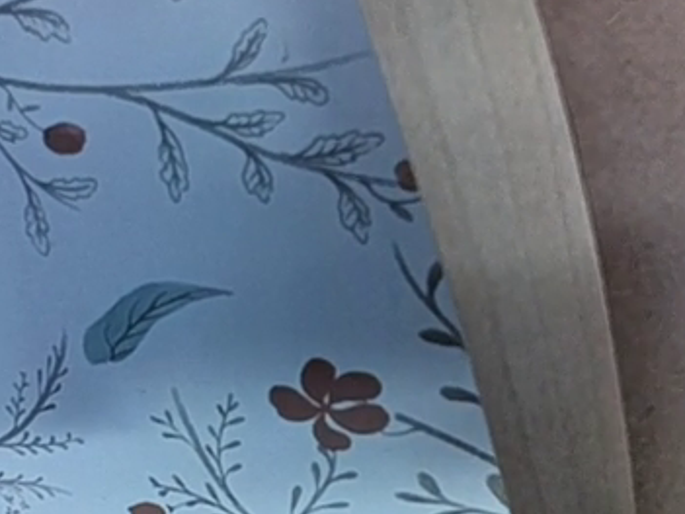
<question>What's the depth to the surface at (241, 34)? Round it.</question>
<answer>0.09 metres.</answer>
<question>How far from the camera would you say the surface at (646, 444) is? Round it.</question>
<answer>0.09 metres.</answer>
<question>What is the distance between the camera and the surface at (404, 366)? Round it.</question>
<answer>0.11 metres.</answer>
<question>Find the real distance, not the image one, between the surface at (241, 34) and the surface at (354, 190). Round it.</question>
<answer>0.03 metres.</answer>
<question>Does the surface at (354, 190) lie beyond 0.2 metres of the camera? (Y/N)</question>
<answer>N.</answer>
